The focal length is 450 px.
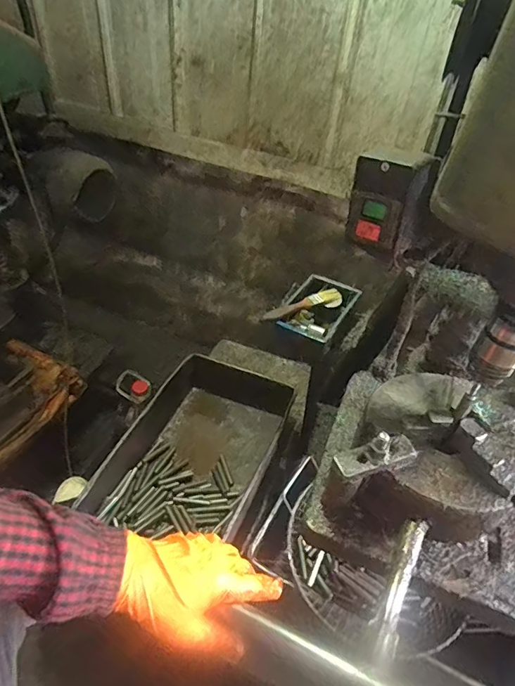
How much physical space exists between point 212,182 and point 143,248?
22.58 inches

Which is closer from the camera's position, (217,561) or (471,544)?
(217,561)

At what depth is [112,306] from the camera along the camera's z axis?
88.41 inches

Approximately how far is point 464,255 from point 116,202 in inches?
60.26

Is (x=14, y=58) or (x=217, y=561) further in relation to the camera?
(x=14, y=58)

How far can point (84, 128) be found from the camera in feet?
4.65

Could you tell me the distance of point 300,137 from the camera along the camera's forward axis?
127.8 cm

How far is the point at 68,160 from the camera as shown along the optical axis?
1138 mm

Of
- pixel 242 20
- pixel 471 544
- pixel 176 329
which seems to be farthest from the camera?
pixel 176 329

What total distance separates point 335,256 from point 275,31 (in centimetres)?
65.8

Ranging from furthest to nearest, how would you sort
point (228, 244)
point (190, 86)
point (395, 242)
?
1. point (228, 244)
2. point (190, 86)
3. point (395, 242)

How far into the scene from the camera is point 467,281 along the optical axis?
1.896 feet

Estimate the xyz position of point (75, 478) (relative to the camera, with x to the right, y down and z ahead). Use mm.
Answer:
(-425, 317, 1041)

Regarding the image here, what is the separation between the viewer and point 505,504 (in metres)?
0.47

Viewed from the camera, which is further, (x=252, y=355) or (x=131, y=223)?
(x=131, y=223)

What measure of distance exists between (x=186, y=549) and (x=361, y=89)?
1133mm

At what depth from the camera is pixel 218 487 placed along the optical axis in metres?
0.95

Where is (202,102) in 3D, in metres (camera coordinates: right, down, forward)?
(-0.164, -0.715, 1.325)

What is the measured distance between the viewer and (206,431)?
1063 millimetres

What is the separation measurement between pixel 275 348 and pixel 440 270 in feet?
4.01

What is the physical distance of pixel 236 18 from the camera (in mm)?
1147

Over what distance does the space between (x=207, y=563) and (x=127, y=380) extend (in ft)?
3.62

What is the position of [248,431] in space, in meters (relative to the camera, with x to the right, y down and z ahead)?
(-0.021, 0.214, 1.079)
